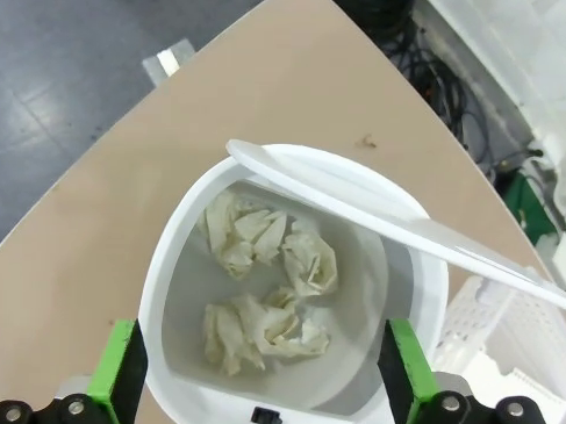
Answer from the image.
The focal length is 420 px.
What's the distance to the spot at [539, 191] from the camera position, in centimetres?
Maybe 143.0 centimetres.
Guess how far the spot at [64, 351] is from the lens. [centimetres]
Depth: 26.1 centimetres.
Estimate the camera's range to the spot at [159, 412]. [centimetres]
I'd estimate 27.7 centimetres.
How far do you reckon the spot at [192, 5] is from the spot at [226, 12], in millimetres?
That's roughly 111 millimetres.
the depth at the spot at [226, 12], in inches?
48.6 inches or so.
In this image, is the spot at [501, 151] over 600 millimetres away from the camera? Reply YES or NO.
YES
